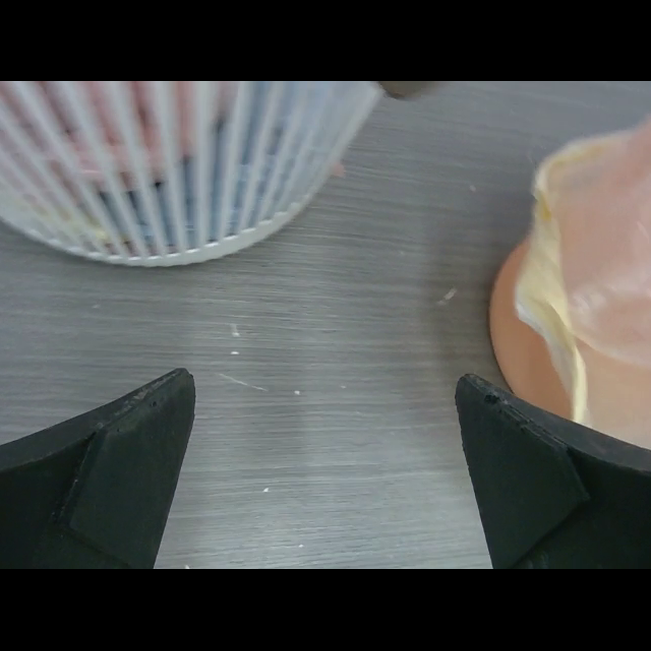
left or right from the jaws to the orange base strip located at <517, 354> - right
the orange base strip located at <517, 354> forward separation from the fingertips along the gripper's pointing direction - 12.7 centimetres
